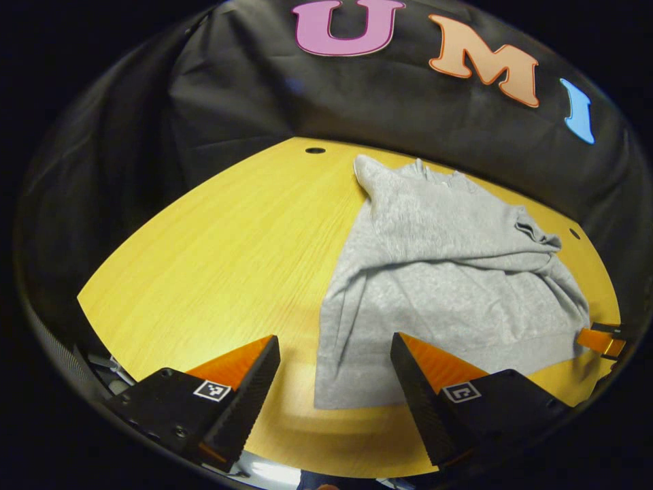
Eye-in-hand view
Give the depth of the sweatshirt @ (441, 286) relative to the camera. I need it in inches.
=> About 8.7 in.
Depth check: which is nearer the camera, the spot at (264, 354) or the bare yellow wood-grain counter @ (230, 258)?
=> The spot at (264, 354).
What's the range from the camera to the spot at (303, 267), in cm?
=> About 23.2 cm.
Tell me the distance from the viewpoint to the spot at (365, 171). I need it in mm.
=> About 331 mm.
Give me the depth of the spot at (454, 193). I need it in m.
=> About 0.338 m.
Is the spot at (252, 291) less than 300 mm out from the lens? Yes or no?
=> Yes.
